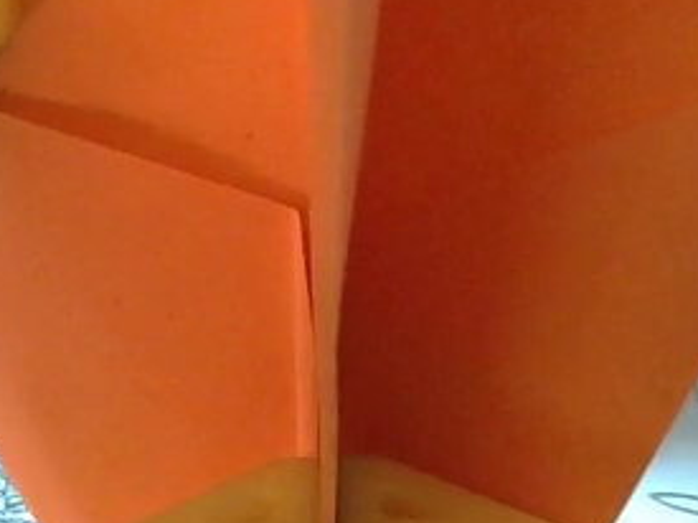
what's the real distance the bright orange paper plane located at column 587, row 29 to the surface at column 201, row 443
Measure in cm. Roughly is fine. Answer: 6 cm
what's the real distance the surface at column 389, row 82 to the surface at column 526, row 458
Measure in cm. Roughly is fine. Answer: 4 cm
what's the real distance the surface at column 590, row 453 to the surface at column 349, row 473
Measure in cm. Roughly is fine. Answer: 3 cm
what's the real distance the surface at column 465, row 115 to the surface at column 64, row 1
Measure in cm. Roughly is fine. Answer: 4 cm
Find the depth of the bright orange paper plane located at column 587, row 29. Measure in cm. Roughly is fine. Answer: 9 cm
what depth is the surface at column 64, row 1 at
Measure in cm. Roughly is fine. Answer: 10 cm
